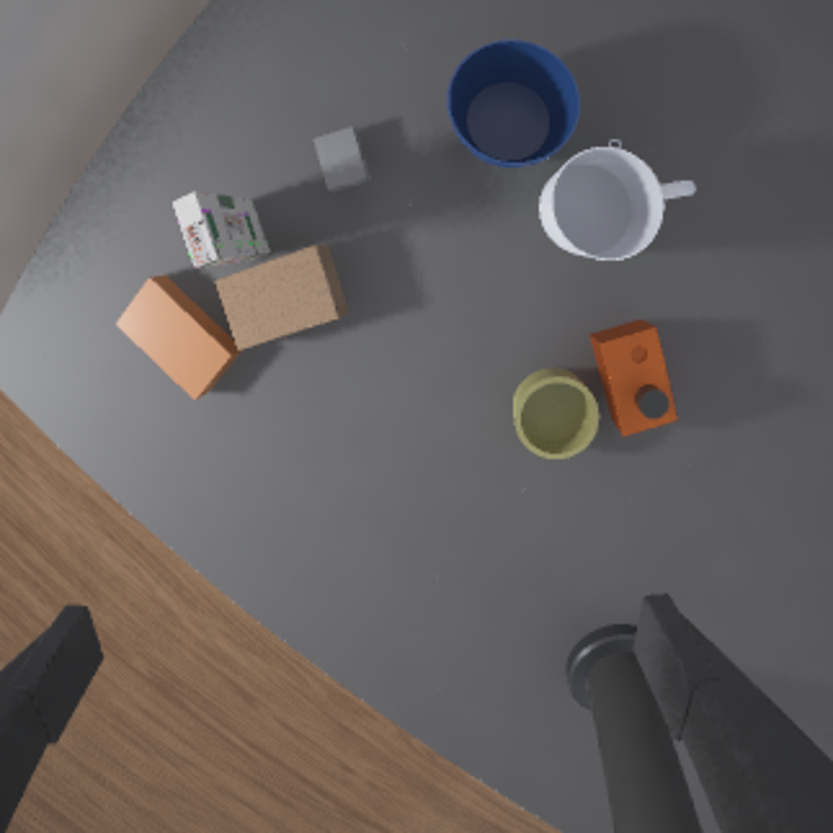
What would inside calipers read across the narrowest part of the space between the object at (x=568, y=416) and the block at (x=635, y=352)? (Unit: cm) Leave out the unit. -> 1.2
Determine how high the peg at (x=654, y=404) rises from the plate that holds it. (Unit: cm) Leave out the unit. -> 1.7
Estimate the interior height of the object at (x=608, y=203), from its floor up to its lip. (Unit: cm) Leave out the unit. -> 8.0
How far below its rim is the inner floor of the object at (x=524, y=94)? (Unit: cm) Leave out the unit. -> 7.2
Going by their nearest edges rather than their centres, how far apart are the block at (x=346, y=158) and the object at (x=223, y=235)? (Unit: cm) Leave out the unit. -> 6.1
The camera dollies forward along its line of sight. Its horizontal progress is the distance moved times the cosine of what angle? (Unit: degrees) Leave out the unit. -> 74
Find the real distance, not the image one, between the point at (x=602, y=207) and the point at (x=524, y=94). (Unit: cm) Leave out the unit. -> 10.0
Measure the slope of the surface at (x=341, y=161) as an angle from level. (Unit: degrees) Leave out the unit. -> 0
